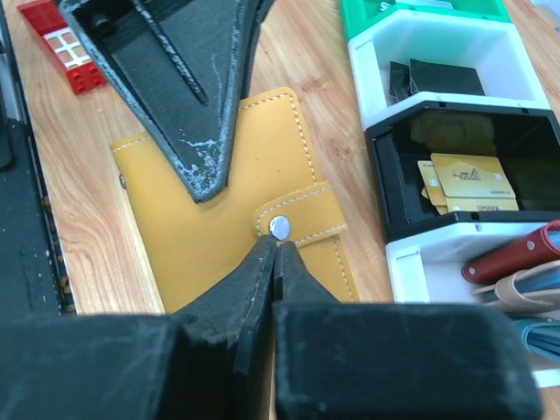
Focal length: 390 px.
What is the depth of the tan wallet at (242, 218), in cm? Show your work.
True size: about 7.7 cm
Opposite edges: (146, 250), (332, 189)
Size in pixels = sqrt((332 - 146)^2 + (250 - 189)^2) = 196 px
Distance from the camera = focal length * true size / size in pixels = 390 * 7.7 / 196 = 15.3 cm
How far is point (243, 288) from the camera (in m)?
0.093
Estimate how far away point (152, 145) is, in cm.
15.3
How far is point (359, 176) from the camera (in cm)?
40.4
